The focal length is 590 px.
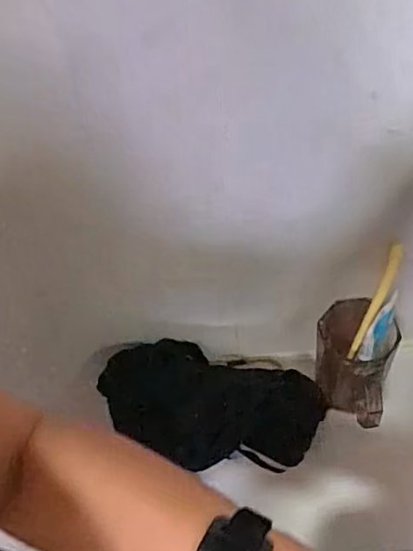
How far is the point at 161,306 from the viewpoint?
0.597 metres

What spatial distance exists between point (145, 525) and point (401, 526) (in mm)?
380

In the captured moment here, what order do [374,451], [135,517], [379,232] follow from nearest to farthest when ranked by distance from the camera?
1. [135,517]
2. [379,232]
3. [374,451]

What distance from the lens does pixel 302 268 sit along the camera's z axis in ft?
1.844

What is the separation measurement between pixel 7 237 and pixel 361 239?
0.317 meters

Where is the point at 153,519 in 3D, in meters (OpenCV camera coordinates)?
(-0.028, 0.131, 0.308)

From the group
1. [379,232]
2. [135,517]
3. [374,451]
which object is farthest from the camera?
[374,451]

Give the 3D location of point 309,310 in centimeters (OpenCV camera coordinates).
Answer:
(10.5, 3.6, 59.0)

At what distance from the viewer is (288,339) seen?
615mm

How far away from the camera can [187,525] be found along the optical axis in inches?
11.99

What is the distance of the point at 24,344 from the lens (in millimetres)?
598

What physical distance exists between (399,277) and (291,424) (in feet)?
0.589

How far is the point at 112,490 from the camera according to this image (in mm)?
314

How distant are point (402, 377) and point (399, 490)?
0.398ft

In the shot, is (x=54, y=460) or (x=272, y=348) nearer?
(x=54, y=460)

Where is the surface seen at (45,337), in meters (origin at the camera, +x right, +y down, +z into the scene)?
(-0.159, 0.063, 0.599)

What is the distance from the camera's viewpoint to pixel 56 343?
1.980ft

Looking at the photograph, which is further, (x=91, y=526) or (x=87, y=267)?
(x=87, y=267)

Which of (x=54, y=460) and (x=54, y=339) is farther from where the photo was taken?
(x=54, y=339)

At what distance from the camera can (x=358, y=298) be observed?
57.7cm

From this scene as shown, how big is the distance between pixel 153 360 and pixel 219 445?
105 mm

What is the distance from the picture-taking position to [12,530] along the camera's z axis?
1.064ft

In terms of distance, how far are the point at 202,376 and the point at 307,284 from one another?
13.7 centimetres
